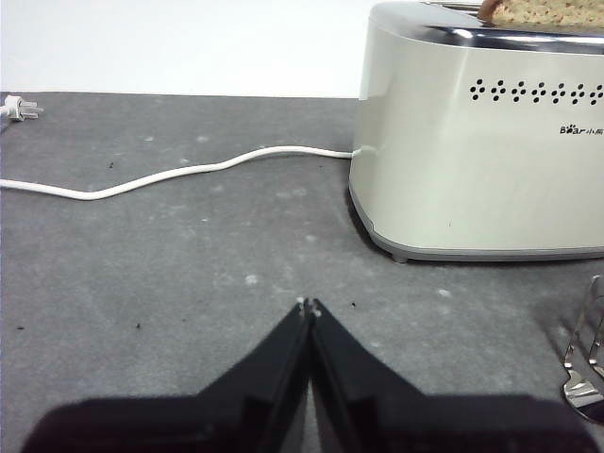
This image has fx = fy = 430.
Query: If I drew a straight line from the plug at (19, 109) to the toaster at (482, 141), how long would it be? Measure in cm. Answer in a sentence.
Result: I get 58.3 cm.
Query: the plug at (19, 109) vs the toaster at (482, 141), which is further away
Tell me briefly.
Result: The plug, by depth.
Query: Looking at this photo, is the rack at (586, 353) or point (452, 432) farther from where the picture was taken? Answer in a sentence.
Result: The rack at (586, 353) is farther.
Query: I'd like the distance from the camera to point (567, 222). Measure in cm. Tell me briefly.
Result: Around 33.0 cm.
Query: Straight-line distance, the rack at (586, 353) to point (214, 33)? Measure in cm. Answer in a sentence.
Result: The distance is about 64.3 cm.
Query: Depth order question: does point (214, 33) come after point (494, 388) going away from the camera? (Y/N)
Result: Y
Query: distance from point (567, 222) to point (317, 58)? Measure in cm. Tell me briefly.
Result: About 51.0 cm.
